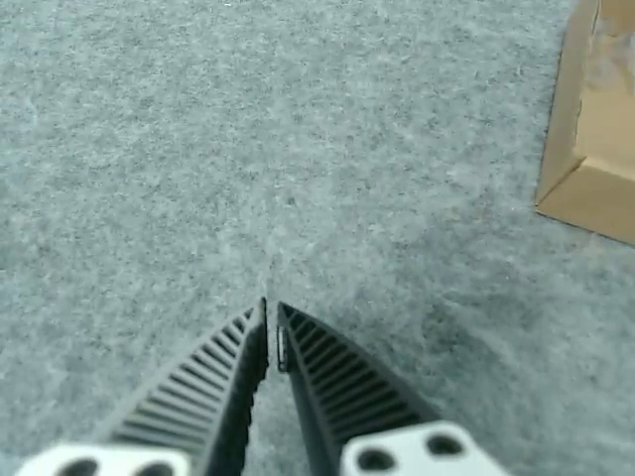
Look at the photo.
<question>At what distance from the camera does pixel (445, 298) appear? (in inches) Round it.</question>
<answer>7 inches.</answer>
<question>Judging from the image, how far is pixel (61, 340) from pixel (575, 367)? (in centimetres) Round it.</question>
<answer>20 centimetres.</answer>
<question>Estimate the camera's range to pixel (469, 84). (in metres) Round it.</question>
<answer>0.25 metres.</answer>
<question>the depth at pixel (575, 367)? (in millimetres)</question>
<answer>178 millimetres.</answer>
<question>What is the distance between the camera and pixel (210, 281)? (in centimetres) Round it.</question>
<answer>19 centimetres.</answer>
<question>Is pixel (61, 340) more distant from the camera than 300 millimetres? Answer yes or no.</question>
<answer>No.</answer>
